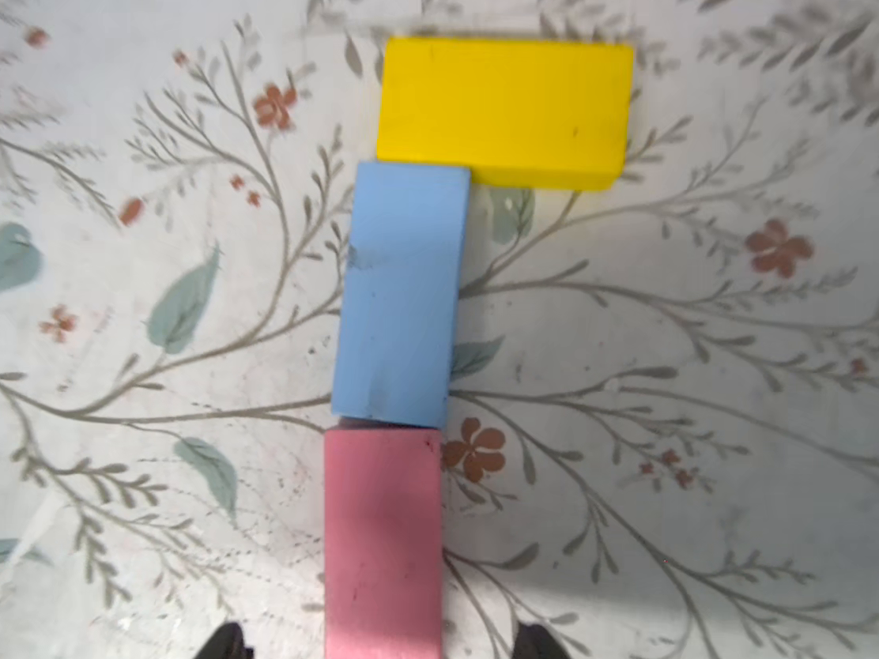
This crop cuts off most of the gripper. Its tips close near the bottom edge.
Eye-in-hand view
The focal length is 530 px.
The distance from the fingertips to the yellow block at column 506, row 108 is 11.6cm.
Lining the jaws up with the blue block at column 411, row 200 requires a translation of 0.5cm to the right and 6.0cm up.
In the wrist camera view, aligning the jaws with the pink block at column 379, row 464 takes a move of 0.2cm to the left and 0.7cm up.
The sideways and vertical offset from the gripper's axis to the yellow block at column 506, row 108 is 2.9cm to the right and 7.9cm up.
